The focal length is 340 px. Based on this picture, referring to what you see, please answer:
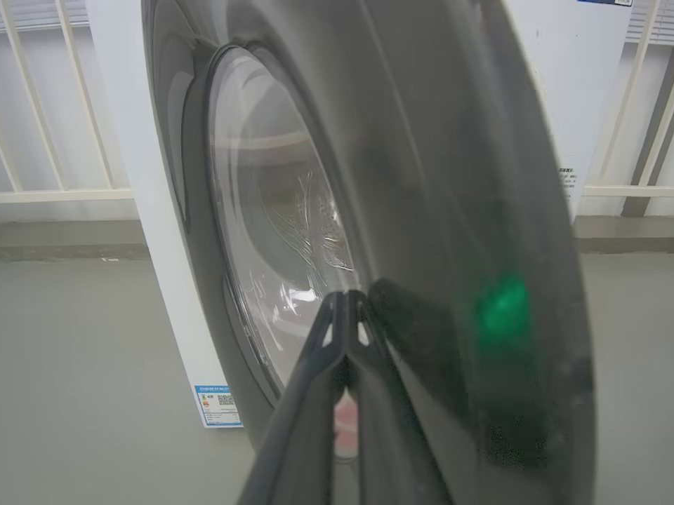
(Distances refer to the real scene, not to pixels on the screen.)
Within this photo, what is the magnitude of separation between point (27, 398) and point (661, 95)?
7.599ft

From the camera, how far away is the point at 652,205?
159.4 centimetres

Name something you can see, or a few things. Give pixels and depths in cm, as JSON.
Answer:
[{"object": "white railing", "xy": [3, 198], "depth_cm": 133.6}]

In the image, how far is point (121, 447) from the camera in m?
0.650

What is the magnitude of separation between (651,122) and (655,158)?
0.523 ft

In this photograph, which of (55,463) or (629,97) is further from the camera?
(629,97)

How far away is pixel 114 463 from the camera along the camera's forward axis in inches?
24.38

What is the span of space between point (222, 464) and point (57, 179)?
1.290m

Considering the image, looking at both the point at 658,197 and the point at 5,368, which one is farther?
the point at 658,197

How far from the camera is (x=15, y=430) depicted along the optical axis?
0.685 meters

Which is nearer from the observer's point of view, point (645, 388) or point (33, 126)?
point (645, 388)

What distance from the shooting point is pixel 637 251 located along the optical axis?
1.395 metres

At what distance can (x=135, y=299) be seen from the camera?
112.6 centimetres

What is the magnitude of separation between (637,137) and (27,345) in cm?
232.5

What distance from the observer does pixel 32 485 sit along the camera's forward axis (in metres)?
0.579

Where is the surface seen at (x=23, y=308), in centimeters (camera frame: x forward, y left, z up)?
(108.7, 100.9, -17.9)

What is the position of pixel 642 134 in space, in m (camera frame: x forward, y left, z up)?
(1.411, -1.310, 0.510)

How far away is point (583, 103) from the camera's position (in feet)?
1.361
